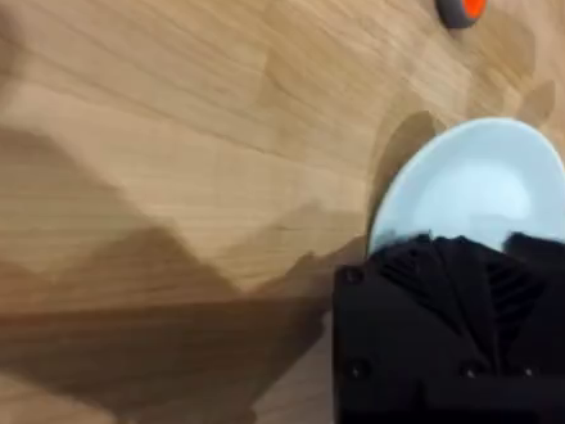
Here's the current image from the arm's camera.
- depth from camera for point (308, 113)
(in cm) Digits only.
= 15.6
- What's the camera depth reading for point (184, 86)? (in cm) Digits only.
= 12.0
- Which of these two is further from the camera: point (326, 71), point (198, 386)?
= point (326, 71)
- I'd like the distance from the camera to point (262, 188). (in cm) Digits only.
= 14.4
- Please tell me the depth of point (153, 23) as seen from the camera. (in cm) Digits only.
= 11.3
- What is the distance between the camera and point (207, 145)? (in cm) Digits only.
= 12.8
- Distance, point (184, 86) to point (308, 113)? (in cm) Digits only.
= 4.9
